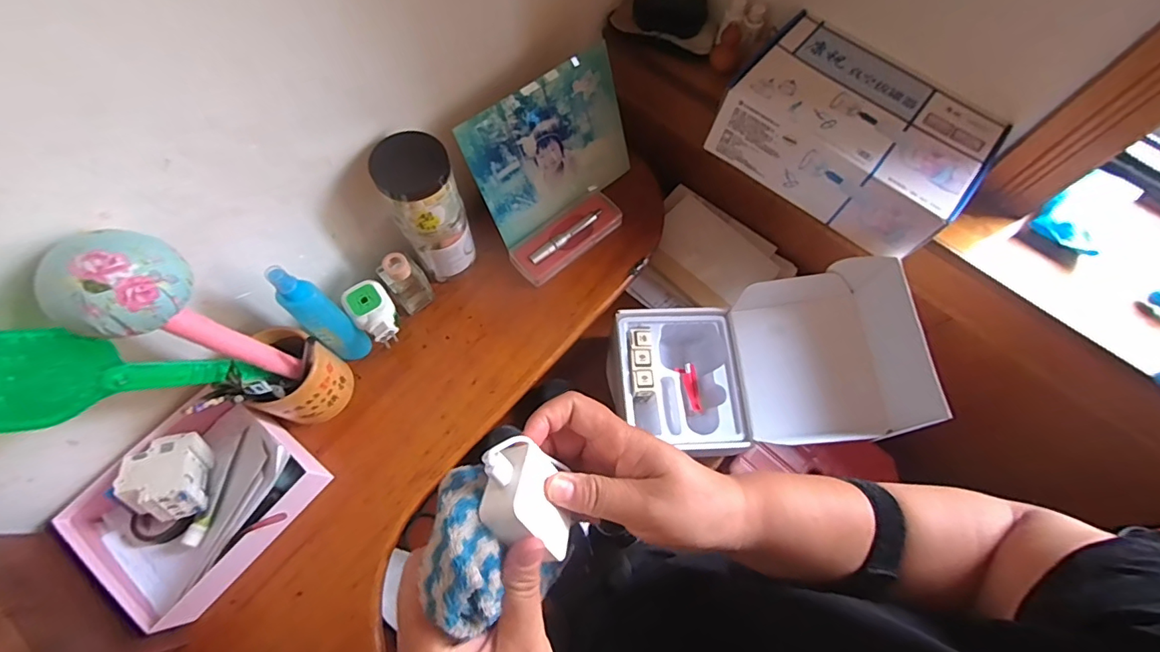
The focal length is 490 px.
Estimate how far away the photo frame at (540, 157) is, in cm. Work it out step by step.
Edge pixels: (477, 186), (617, 101)
Real span ≈ 23.0 cm
Span in pixels = √((617 - 477)² + (186 - 101)²) = 164 px
Depth = focal length × real span / span in pixels = 490 × 23.0 / 164 = 68.7 cm
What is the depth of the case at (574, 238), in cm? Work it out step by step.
Edge pixels: (519, 272), (615, 204)
Real span ≈ 17.5 cm
Span in pixels = √((615 - 519)² + (272 - 204)²) = 118 px
Depth = focal length × real span / span in pixels = 490 × 17.5 / 118 = 72.7 cm
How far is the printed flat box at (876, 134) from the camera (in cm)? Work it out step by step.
Edge pixels: (734, 79), (965, 208)
Real span ≈ 35.0 cm
Span in pixels = √((965 - 734)² + (208 - 79)²) = 265 px
Depth = focal length × real span / span in pixels = 490 × 35.0 / 265 = 64.7 cm
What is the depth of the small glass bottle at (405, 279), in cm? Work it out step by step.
Edge pixels: (387, 254), (423, 308)
Real span ≈ 8.5 cm
Span in pixels = √((423 - 387)² + (308 - 254)²) = 65 px
Depth = focal length × real span / span in pixels = 490 × 8.5 / 65 = 64.1 cm
